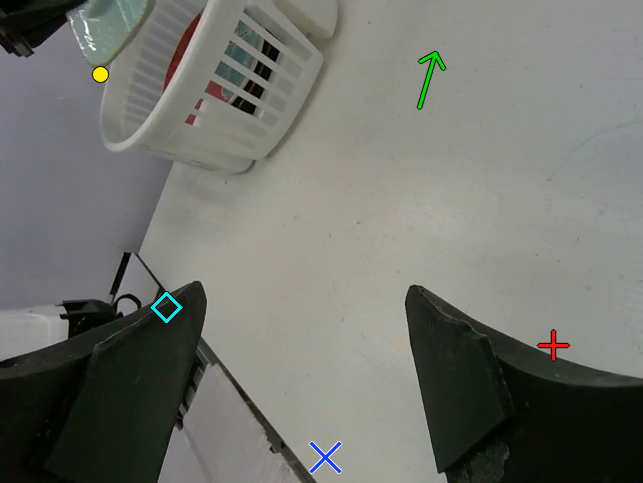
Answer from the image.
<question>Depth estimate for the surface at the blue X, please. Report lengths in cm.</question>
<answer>34.4</answer>
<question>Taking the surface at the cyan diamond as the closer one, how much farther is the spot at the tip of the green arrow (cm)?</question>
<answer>25.5</answer>
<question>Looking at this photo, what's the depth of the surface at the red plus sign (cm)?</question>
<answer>24.0</answer>
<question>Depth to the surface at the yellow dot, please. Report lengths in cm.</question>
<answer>71.0</answer>
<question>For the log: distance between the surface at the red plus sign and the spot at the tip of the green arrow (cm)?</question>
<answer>27.7</answer>
